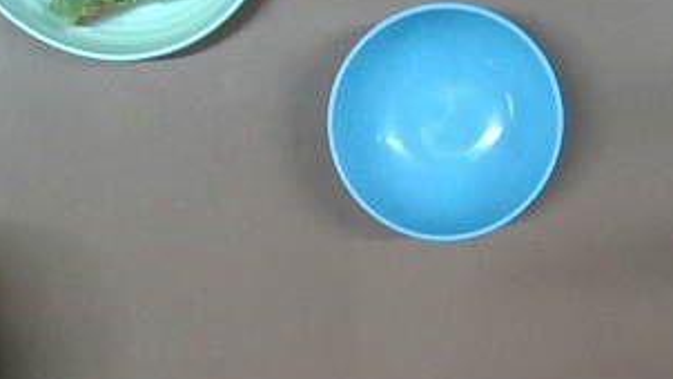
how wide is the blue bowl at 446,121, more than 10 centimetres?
Yep.
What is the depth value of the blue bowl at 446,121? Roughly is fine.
21 inches.
